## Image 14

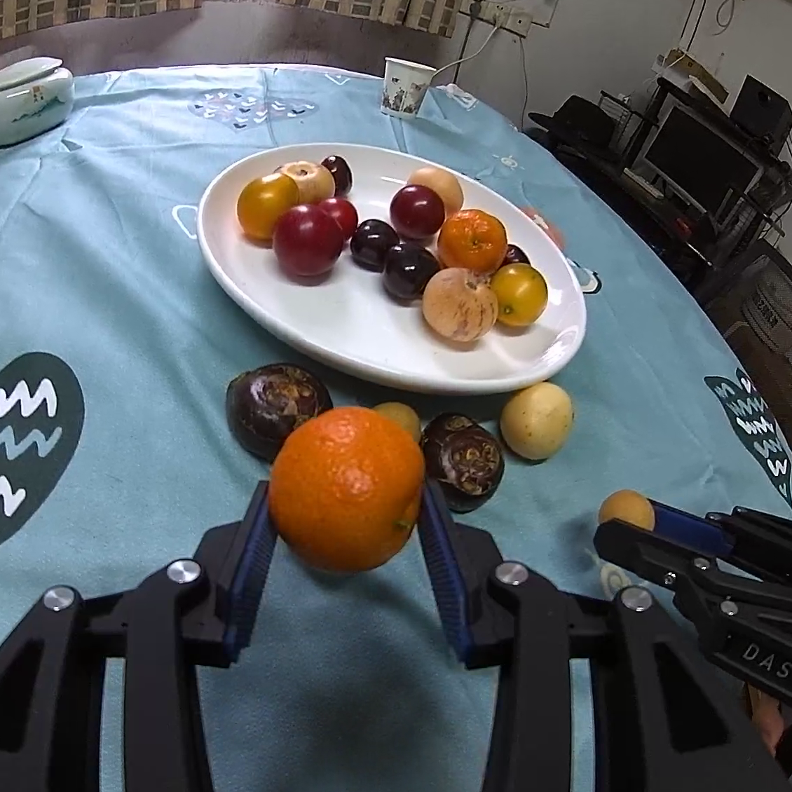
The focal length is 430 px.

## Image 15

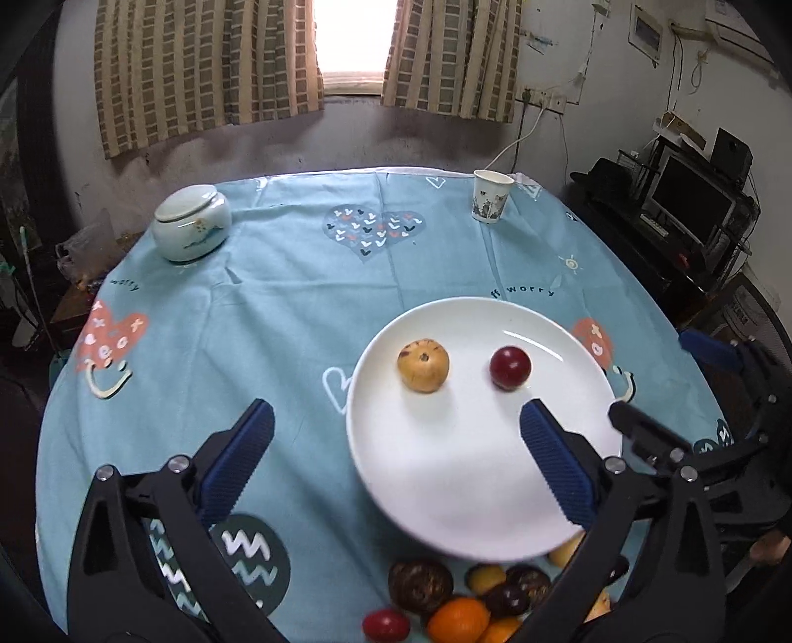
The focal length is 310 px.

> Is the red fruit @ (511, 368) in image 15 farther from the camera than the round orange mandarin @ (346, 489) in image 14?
Yes.
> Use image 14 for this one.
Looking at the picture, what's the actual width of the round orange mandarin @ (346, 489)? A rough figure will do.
4 centimeters.
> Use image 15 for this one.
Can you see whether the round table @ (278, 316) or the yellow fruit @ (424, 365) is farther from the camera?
The round table.
